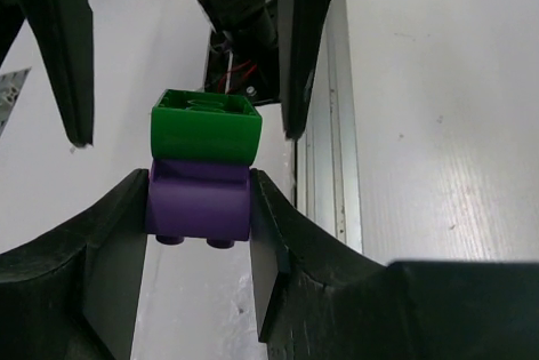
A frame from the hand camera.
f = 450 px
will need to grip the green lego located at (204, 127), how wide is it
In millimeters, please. 32mm
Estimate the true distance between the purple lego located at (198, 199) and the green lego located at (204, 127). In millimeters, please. 22mm
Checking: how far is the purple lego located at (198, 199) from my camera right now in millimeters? 134mm
